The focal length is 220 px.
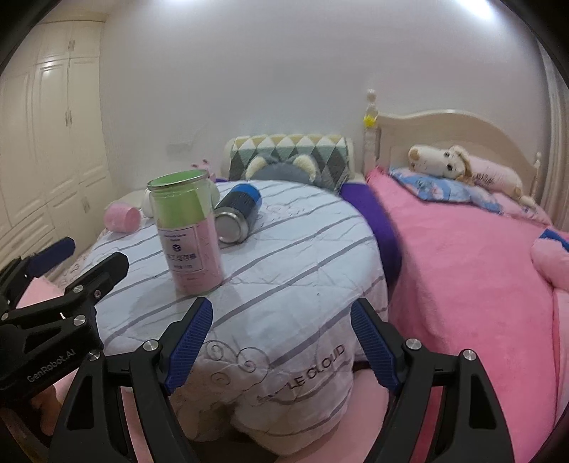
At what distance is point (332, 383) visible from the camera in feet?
0.654

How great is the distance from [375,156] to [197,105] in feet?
3.898

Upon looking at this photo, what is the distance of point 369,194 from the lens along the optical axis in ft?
2.906

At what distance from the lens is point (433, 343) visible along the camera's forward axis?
34.6 cm

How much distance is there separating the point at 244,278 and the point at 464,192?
3.745 ft

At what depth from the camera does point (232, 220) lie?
306mm

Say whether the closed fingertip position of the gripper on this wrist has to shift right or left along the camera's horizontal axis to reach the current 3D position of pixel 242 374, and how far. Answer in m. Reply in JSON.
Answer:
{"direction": "left", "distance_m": 0.035}

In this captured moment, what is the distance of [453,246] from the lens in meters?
0.528

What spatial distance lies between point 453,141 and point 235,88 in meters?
1.397

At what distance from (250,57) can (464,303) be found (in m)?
1.510

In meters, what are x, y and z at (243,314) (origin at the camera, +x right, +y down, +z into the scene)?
(-0.036, 0.068, 0.205)

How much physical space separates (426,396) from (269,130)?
1384mm

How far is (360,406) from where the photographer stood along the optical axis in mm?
249

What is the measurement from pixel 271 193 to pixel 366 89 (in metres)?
1.028

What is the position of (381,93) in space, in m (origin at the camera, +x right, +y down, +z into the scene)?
(0.580, -0.869, 0.946)

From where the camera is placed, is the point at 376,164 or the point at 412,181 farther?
the point at 376,164

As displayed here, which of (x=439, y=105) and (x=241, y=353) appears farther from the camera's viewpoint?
(x=439, y=105)

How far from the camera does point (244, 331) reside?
0.620ft

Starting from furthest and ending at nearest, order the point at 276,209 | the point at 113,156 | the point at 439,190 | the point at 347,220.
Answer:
the point at 113,156 → the point at 439,190 → the point at 276,209 → the point at 347,220

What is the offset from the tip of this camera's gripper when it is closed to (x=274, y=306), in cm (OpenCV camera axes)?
(-0.7, 2.6, 8.4)

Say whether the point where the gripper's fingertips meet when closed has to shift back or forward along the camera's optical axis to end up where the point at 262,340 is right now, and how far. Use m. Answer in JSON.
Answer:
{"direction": "forward", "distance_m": 0.055}

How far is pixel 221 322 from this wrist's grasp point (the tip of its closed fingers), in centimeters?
9.8

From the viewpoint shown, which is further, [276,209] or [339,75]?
[339,75]

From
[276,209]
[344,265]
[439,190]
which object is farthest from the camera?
[439,190]

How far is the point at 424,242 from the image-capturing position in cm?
56.8

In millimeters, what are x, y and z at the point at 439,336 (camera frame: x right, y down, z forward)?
(324, 187, 332)

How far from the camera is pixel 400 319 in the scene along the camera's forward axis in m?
0.547
